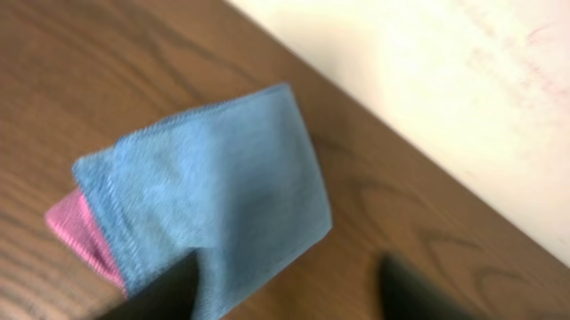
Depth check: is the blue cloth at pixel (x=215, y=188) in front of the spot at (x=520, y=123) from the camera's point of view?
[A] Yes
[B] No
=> [A] Yes
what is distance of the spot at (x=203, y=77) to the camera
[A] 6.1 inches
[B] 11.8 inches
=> [B] 11.8 inches
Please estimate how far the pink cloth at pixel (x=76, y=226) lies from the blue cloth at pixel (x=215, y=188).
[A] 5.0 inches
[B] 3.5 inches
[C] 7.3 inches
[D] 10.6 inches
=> [B] 3.5 inches
